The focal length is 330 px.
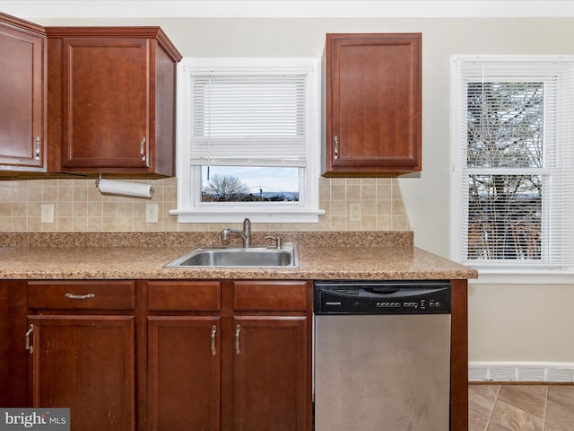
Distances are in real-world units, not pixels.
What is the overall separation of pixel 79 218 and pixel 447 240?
2.46 metres

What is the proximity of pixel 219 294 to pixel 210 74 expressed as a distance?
1491 millimetres

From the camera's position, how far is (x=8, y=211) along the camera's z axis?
2.19 m

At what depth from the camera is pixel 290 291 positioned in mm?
1447

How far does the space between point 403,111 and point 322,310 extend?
1.15 m

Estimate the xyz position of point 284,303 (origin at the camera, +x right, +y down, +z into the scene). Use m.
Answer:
(-0.01, 0.38, 1.45)

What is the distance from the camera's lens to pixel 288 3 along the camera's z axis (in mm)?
2146

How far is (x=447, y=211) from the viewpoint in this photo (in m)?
2.23

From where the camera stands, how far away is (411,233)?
2.19m

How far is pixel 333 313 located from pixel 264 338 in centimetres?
32

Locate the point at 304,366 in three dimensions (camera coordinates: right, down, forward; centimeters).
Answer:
(8, 66, 144)

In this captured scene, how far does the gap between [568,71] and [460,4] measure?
2.78 feet

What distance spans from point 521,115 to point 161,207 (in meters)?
2.48

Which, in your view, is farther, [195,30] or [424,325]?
[195,30]

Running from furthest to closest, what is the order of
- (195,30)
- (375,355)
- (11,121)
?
(195,30) → (11,121) → (375,355)

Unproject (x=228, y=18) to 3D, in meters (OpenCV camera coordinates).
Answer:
(-0.39, -1.30, 2.20)

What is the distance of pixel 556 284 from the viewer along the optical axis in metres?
2.23

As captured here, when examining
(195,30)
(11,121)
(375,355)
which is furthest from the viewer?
(195,30)

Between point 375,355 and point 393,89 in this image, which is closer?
point 375,355

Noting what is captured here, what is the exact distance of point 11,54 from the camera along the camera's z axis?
1.75m

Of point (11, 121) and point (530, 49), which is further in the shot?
point (530, 49)

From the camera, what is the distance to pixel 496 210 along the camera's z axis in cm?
224

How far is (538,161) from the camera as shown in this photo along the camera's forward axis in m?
2.23
